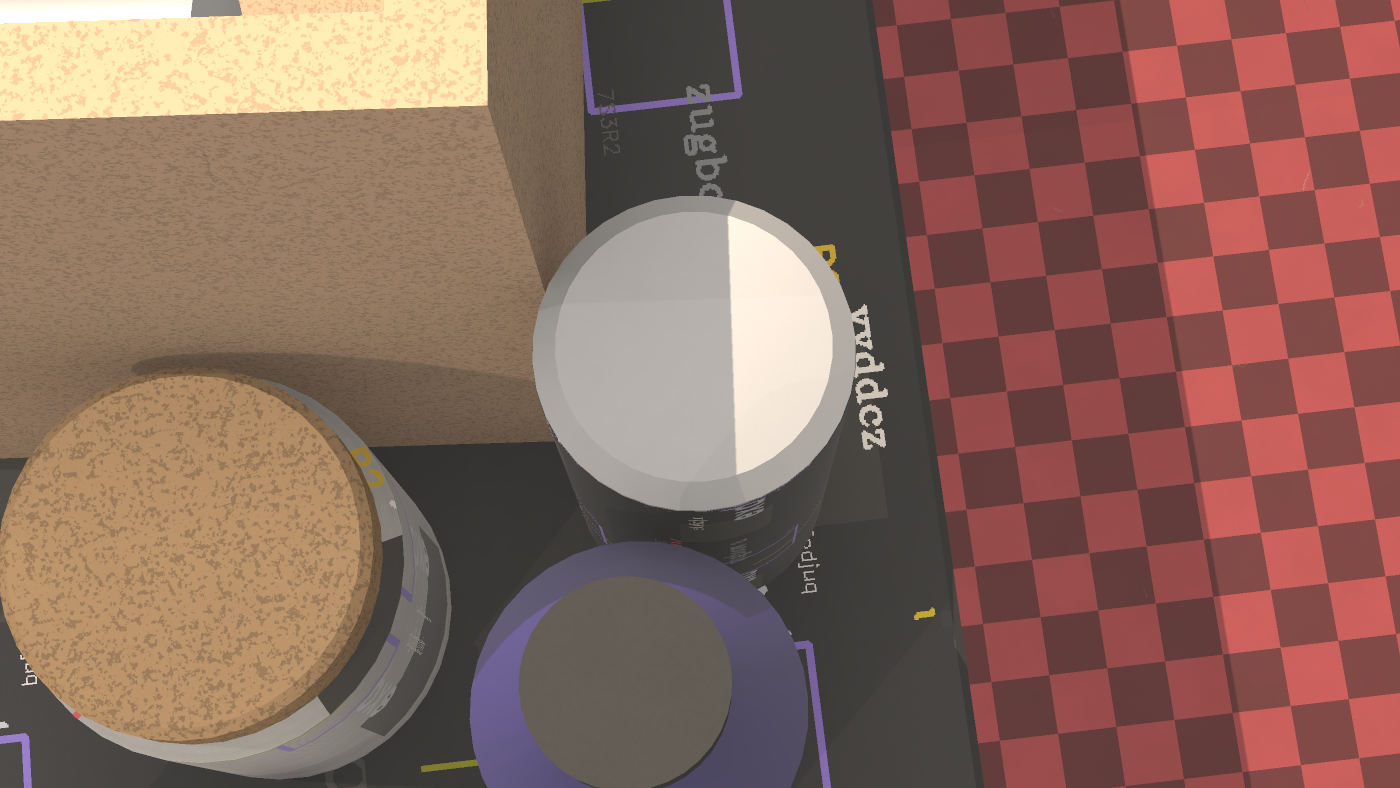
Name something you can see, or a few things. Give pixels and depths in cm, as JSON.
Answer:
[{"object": "jar", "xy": [223, 576], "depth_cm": 38.8}, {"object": "bottle", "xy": [639, 678], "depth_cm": 31.2}]

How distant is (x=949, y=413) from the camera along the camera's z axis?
1347 millimetres

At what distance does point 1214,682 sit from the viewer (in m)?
1.311

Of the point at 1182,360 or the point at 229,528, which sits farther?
the point at 1182,360

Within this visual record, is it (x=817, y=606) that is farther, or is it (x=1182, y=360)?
(x=1182, y=360)

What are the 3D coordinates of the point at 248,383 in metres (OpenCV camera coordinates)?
(-0.080, -0.002, 0.395)

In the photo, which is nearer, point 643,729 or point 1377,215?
point 643,729

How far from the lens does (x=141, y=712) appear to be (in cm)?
38.3

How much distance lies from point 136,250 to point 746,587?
111mm

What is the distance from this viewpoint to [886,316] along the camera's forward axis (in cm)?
49.8

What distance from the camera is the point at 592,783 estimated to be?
0.309 metres

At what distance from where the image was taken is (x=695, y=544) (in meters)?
0.394

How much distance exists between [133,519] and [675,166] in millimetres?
167

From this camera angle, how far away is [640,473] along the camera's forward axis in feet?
1.165

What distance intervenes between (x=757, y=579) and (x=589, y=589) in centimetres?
15.1

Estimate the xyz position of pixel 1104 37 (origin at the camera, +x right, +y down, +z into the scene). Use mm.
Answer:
(255, -224, 1397)

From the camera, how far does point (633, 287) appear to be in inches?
14.22

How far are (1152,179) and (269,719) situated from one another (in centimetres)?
106.9
